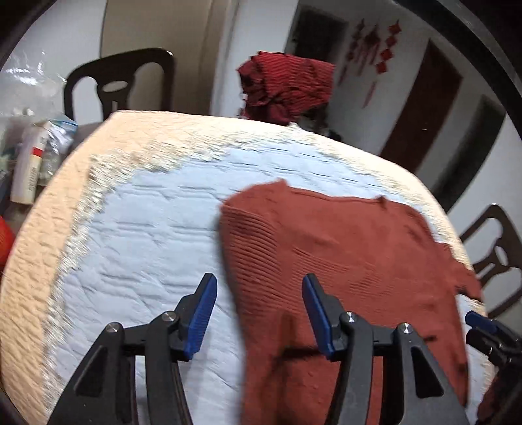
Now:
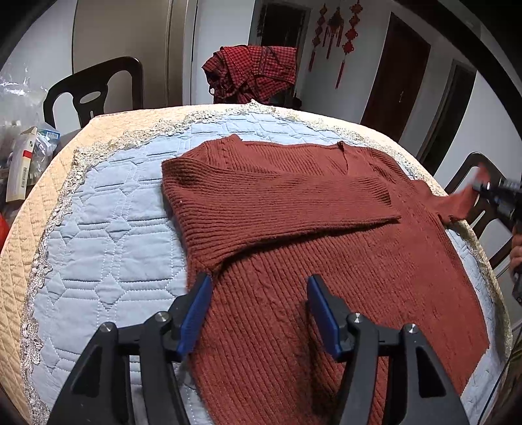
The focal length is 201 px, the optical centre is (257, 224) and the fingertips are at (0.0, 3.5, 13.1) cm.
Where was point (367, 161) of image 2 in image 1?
[402, 221]
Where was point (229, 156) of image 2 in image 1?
[277, 211]
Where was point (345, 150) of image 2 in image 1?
[384, 207]
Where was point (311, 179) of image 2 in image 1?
[353, 242]
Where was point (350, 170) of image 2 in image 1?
[387, 232]
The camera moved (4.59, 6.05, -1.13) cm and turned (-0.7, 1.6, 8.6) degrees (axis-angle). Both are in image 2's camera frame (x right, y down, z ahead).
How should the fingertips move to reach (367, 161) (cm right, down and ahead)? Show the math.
Match in image 1: (402, 221)
Lens distortion: too large to triangulate
Depth: about 28.0 cm
Right of the camera: about 17.7 cm
Down from the camera: about -10.3 cm
Offset = (right, down, depth) - fingertips = (17.7, -10.3, 28.0) - (0.0, 3.5, 13.1) = (17.7, -13.8, 14.9) cm
Between the fingers? no
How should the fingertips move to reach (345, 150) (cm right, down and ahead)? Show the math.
Match in image 1: (384, 207)
Lens distortion: too large to triangulate
Depth: about 28.9 cm
Right of the camera: about 14.1 cm
Down from the camera: about -12.0 cm
Offset = (right, down, depth) - fingertips = (14.1, -12.0, 28.9) - (0.0, 3.5, 13.1) = (14.1, -15.5, 15.8) cm
Between the fingers? no
